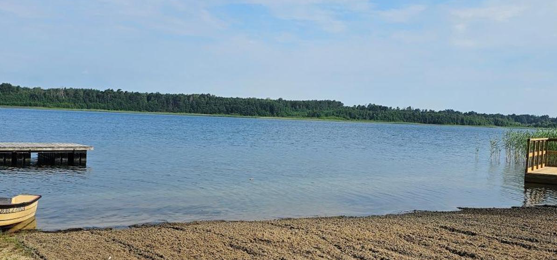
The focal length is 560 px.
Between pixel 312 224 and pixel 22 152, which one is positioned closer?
pixel 312 224

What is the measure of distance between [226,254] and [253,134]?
54.8 m

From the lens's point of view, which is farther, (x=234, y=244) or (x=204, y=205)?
(x=204, y=205)

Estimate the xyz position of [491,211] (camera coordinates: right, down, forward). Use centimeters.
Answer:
(564, 220, 1517)

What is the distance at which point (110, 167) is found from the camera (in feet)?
81.9

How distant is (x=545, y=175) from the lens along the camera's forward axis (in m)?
21.0

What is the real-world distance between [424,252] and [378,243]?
0.92 metres

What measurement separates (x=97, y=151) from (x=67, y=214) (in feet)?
71.0

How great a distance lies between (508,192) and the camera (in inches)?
814

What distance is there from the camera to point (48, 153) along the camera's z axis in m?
27.1

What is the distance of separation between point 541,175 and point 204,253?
16.4 m

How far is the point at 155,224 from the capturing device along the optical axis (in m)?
12.3

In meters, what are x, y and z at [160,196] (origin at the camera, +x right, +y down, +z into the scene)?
(-3.61, 2.05, 16.74)

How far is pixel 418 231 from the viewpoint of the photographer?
11051mm

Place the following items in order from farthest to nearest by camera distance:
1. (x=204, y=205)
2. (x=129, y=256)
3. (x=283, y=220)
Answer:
(x=204, y=205)
(x=283, y=220)
(x=129, y=256)

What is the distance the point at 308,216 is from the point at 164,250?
6156 millimetres

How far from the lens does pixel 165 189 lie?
18.4 metres

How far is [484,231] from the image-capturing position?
11167 mm

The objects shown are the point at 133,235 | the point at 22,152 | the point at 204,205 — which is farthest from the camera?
the point at 22,152

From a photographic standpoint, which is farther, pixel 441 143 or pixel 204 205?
pixel 441 143

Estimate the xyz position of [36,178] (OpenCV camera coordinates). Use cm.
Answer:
(-943, 188, 2106)

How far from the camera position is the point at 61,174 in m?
22.3

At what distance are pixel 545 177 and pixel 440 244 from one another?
13344 mm
